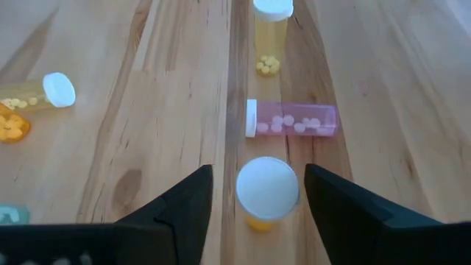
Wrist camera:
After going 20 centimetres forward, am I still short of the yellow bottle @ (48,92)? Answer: no
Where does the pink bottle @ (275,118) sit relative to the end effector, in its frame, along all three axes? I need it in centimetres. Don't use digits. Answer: two centimetres to the right / zero centimetres up / seven centimetres forward
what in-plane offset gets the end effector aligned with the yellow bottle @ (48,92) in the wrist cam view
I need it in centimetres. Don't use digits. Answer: fifteen centimetres to the left / two centimetres up
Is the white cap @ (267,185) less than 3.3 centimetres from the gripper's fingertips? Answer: yes
